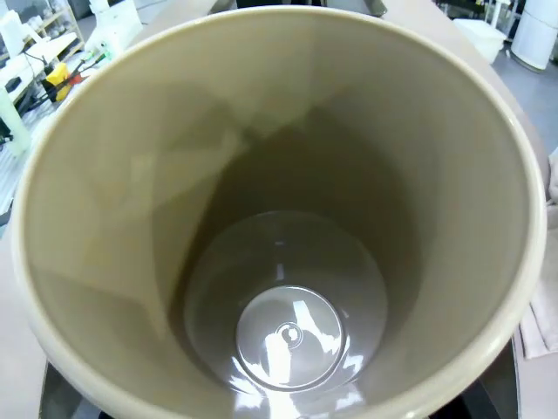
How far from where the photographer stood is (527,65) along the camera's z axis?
1.98m

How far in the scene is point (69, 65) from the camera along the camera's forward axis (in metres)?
0.80

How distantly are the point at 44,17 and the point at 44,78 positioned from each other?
2807 millimetres

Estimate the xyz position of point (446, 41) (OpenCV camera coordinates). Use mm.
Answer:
(262, -276, 391)

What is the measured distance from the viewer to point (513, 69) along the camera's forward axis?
1.94 meters

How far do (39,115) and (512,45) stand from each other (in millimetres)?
3441

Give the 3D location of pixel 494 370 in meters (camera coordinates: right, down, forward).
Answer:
(0.127, 0.090, 0.140)

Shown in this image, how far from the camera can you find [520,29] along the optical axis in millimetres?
1876

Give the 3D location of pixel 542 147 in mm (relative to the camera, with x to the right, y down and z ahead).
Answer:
(294, -79, 258)

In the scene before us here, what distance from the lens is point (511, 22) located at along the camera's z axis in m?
2.02

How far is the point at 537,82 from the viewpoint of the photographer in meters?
1.84

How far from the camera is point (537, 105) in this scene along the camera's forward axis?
1649mm

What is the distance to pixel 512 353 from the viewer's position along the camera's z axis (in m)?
0.13

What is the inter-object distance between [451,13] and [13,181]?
3.22 meters

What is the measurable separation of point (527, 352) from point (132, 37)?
0.95 m

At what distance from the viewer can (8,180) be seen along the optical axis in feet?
1.68

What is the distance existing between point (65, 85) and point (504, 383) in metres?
0.98
